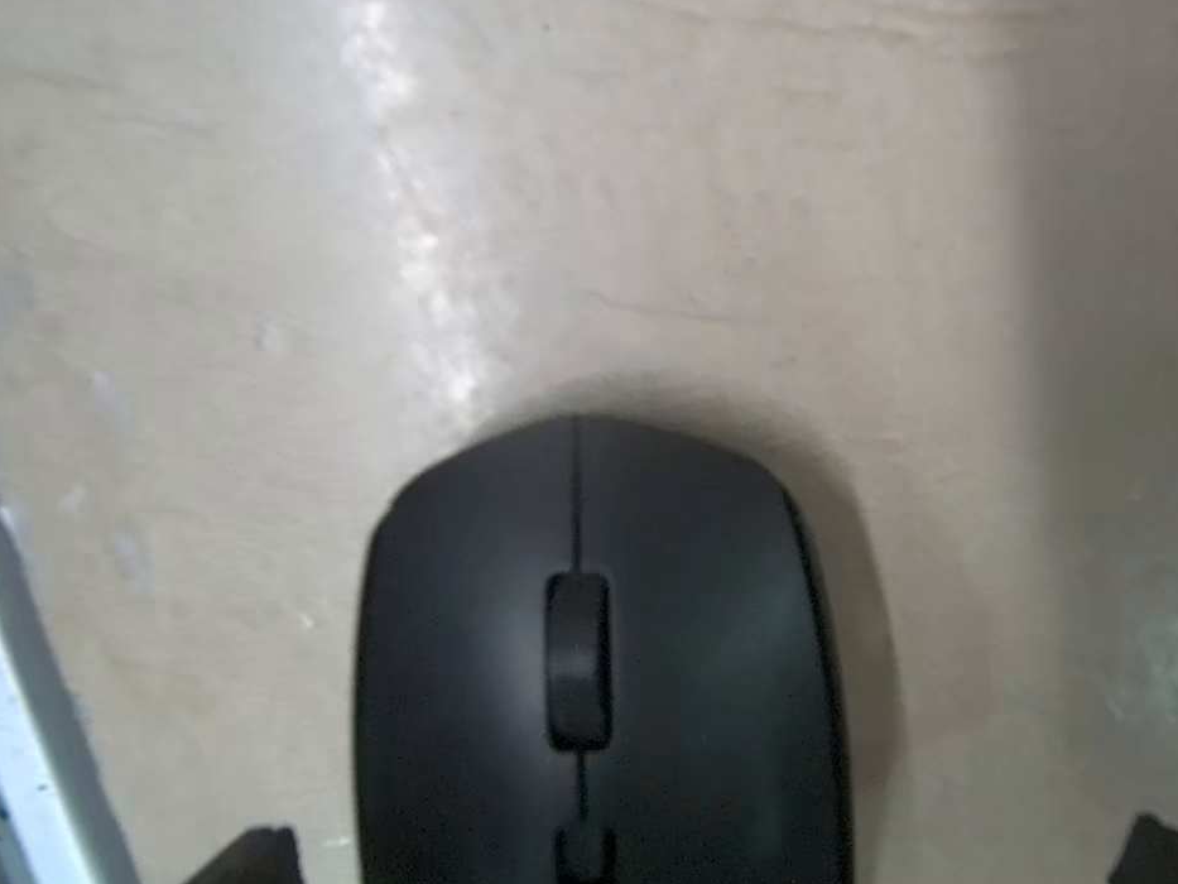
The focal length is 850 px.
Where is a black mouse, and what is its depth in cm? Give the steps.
Location: (599, 779)
Edge pixels: (355, 796), (851, 796)
Span in the image = 851 − 355 = 496 px
Actual span ≈ 5.8 cm
Depth = focal length × actual span ÷ span in the image = 850 × 5.8 ÷ 496 = 9.9 cm
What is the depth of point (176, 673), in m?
0.12
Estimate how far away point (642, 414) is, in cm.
11.1
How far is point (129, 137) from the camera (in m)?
0.11
